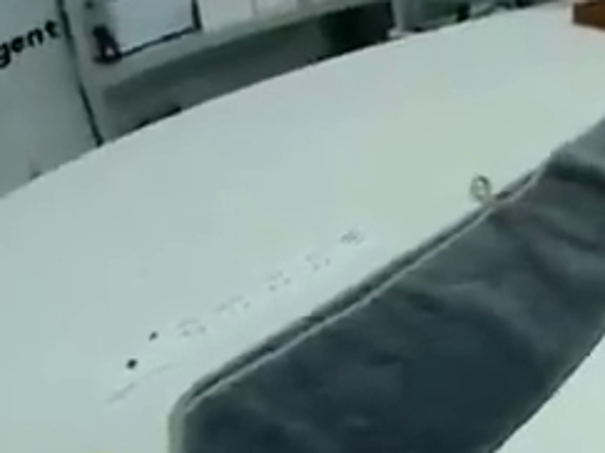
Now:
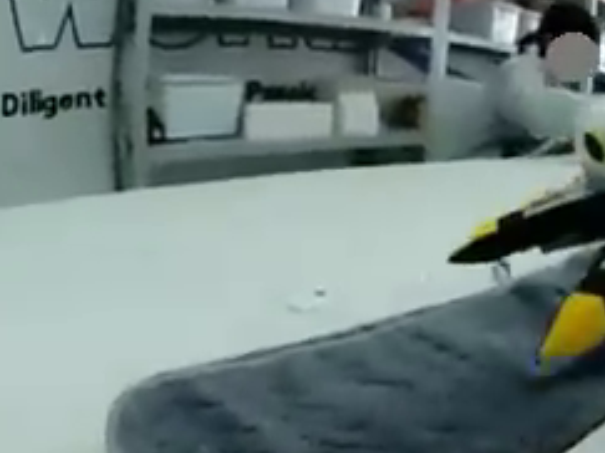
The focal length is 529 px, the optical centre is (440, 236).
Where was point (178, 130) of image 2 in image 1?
[132, 41]
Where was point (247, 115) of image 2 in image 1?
[202, 7]
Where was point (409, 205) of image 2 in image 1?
[300, 147]
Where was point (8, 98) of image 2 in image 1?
out of view
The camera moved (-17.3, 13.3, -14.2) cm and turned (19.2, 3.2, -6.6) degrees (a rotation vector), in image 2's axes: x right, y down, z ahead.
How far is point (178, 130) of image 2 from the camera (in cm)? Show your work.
Same point in image 1: (132, 41)
Lens distortion: too large to triangulate
Depth by eye ≈ 201.5 cm
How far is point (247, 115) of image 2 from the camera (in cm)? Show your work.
Same point in image 1: (202, 7)
Lens distortion: too large to triangulate
Depth by eye ≈ 217.9 cm
